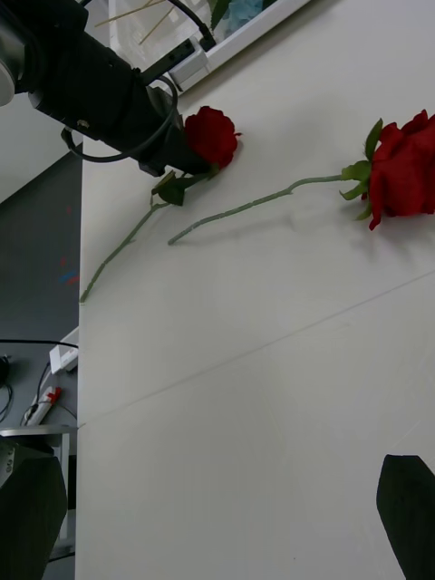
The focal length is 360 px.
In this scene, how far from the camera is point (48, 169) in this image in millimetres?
2677

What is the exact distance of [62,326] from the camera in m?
1.770

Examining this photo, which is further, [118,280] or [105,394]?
[118,280]

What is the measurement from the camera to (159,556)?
11.37 inches

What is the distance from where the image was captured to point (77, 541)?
334mm

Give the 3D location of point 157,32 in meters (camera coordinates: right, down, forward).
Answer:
(-0.110, -0.515, 0.699)

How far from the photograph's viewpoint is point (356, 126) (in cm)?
37.7

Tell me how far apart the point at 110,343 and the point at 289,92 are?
0.390 meters

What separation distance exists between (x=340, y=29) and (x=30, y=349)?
1866 mm

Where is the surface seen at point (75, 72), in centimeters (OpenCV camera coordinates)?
(-12.5, -20.0, 32.2)

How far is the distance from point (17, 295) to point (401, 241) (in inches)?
88.94

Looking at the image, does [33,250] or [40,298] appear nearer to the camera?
[40,298]

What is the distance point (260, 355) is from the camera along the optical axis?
0.319 metres

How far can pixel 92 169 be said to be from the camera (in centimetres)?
65.0

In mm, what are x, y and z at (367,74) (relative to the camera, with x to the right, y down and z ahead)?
(176, -246, 401)

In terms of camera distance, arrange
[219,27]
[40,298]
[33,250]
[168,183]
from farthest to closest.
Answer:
[33,250]
[40,298]
[219,27]
[168,183]

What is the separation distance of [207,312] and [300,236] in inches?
4.75

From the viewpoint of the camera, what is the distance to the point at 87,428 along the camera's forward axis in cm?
38.7

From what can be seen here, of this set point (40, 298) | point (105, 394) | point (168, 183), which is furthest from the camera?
point (40, 298)

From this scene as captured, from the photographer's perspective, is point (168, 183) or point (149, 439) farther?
point (168, 183)

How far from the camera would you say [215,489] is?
289 mm

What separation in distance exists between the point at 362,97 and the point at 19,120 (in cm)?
256.1

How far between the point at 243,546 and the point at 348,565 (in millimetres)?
74
